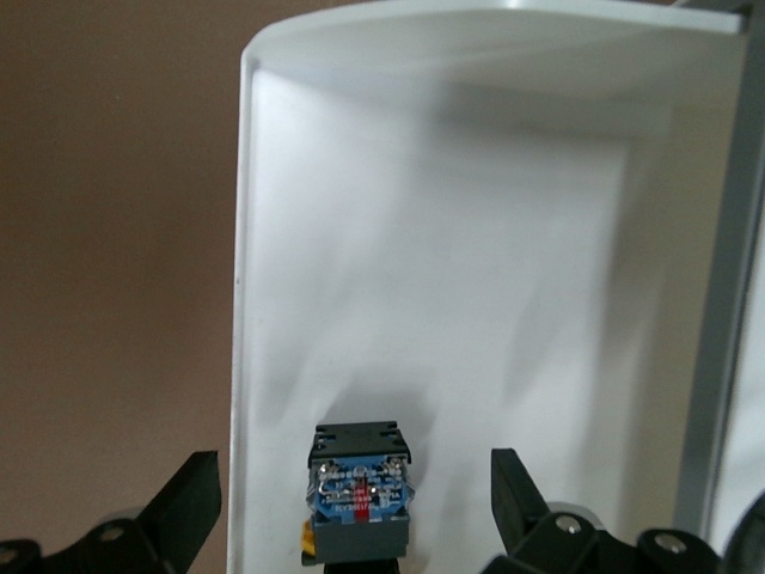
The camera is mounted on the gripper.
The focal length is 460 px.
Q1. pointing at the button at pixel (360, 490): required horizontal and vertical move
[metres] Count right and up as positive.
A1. (0.002, -0.008)

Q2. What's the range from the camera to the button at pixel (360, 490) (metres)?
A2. 0.157

